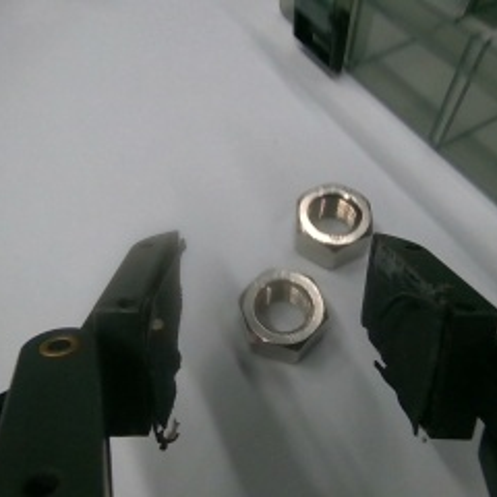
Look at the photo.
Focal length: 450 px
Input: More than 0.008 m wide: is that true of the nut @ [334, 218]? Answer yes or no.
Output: yes
